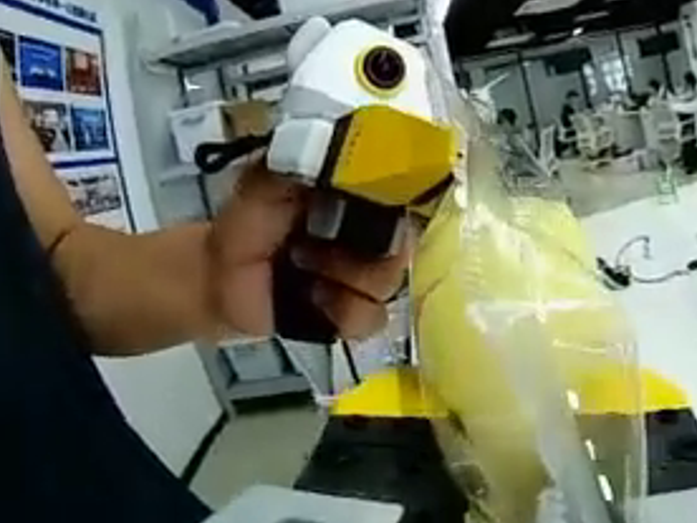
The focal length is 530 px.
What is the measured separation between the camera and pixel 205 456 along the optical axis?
7.894 feet

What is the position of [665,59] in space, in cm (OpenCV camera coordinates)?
(322.8, -202.4, 447.5)

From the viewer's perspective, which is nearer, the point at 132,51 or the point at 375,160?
the point at 375,160

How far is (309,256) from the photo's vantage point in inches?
9.98

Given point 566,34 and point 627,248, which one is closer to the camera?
point 627,248

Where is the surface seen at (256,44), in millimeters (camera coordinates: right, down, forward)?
(-507, -1042, 2507)

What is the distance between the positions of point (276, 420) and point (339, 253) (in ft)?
8.339

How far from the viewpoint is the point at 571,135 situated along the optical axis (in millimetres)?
5109

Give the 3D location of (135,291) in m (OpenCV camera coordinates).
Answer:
(-0.145, 0.027, 0.342)

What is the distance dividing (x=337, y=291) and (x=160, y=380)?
2271mm

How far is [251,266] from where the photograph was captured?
27.0 centimetres

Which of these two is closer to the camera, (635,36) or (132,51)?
(132,51)

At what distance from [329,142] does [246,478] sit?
2256 mm

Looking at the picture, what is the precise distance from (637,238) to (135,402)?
1.971 meters

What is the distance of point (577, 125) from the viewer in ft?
16.653

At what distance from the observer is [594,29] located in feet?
15.444

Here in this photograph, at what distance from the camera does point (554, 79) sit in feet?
16.375

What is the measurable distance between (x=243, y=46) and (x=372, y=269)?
8.430ft

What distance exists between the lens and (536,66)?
4.999 m

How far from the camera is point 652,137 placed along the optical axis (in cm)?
483.6

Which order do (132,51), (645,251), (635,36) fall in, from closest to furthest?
(645,251) → (132,51) → (635,36)

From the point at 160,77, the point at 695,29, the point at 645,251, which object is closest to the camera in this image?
the point at 645,251

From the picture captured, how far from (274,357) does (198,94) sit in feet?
5.190
